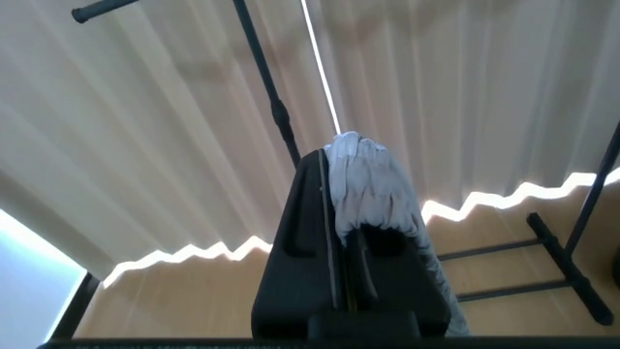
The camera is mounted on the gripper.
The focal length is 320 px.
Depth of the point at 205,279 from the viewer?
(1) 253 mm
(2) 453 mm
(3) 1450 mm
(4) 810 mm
(3) 1450 mm
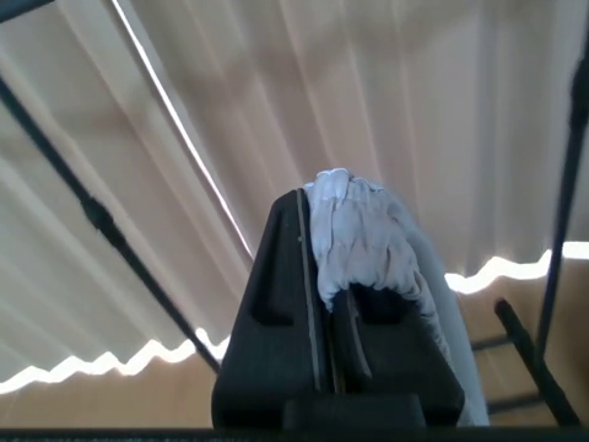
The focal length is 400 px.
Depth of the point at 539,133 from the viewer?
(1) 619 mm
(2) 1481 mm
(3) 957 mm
(3) 957 mm
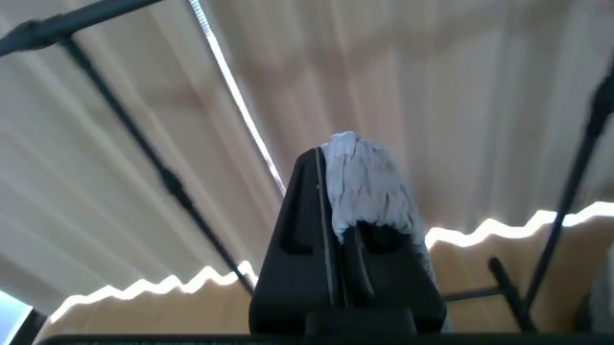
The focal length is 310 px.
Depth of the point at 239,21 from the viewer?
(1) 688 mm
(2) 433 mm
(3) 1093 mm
(1) 688 mm
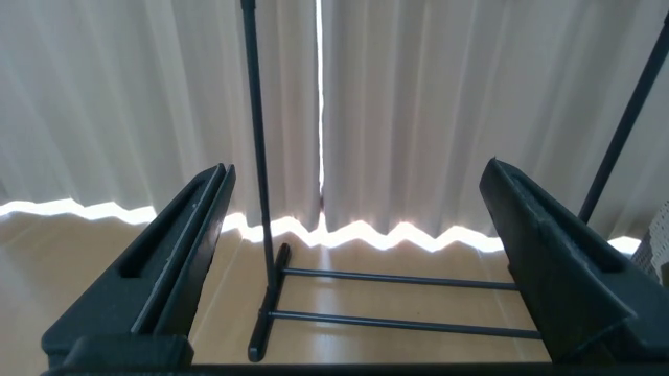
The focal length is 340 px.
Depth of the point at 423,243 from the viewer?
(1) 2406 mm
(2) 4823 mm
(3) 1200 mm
(3) 1200 mm
